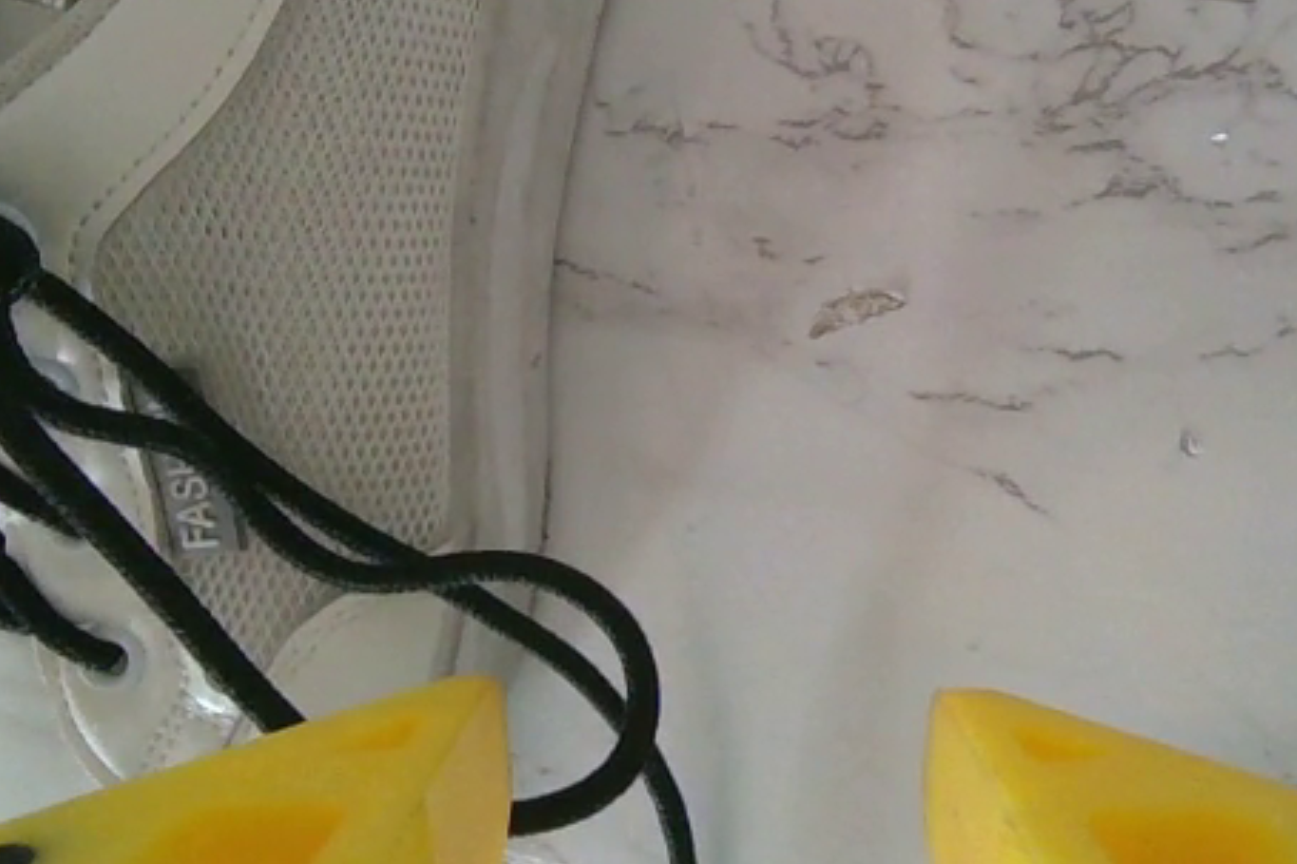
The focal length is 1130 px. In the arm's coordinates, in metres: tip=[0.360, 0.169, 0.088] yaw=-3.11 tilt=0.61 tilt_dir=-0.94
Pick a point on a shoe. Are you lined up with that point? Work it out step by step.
Shoe: at (286, 44)
Going straight down, the gripper lands at: (911, 587)
Gap right in the picture ≈ -0.064 m
Gap up in the picture ≈ 0.071 m
Picture right, in the arm's axes = (cos(yaw), sin(yaw)) = (cos(-3.11), sin(-3.11)) = (-1.000, -0.032)
Picture up, in the arm's axes = (-sin(yaw), cos(yaw)) = (0.032, -1.000)
Move = gap right × picture right + gap up × picture up = -0.064 × (-1.000, -0.032) + 0.071 × (0.032, -1.000) = (0.066, -0.069) m
Target = tip + move = (0.360, 0.169) + (0.066, -0.069) = (0.426, 0.100) m
Length of the move = √(0.066² + (-0.069)²) = 0.095 m
Lined up (within 0.02 m)? 0.095 ≥ 0.02, so no
